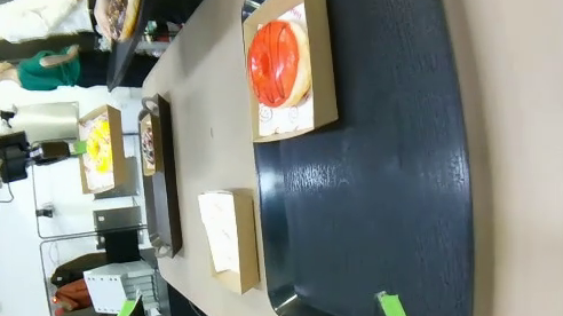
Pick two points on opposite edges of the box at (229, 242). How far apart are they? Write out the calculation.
True size ~ 15.0 cm
Endpoints: (225, 191), (233, 291)
Size in the image = sqrt((233 - 225)**2 + (291 - 191)**2) = 100 px
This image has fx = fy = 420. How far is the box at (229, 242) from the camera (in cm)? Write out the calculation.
Depth = focal length * true size / size in the image = 420 * 15.0 / 100 = 63.0 cm
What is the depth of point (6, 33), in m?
2.011
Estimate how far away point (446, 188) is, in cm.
26.8
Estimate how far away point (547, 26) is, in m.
0.184
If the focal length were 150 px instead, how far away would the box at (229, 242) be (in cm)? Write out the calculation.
Depth = focal length * true size / size in the image = 150 * 15.0 / 100 = 22.5 cm
